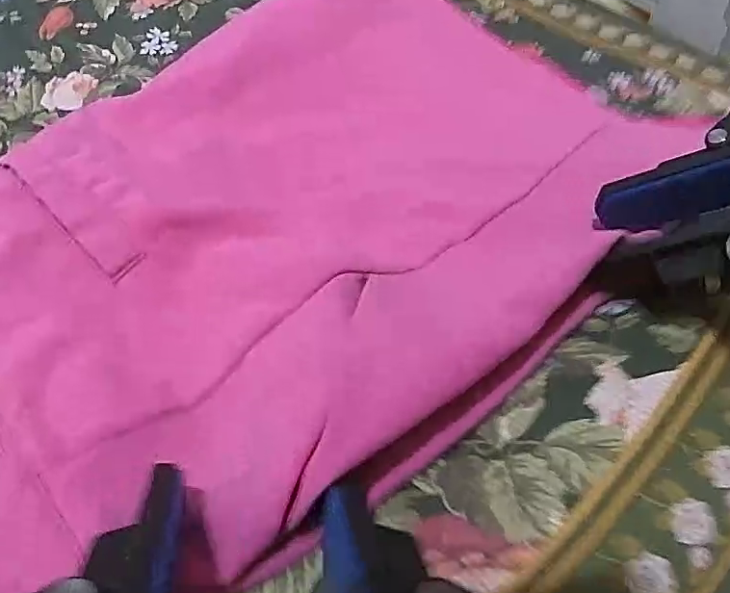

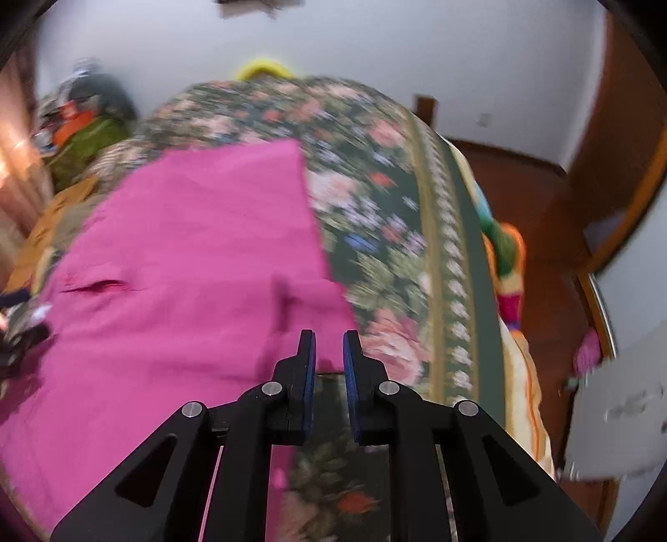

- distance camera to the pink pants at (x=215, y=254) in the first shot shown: 17.7 cm.
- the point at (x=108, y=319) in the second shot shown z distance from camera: 16.1 cm.
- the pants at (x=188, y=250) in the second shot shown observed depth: 20.6 cm.
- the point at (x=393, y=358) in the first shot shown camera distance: 14.5 cm.
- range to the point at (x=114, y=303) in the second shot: 17.3 cm.
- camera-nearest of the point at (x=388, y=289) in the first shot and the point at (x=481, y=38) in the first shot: The point at (x=388, y=289) in the first shot.
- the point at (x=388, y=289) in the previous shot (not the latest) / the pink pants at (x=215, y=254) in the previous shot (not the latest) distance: 5.5 cm.
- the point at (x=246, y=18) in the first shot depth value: 26.9 cm.
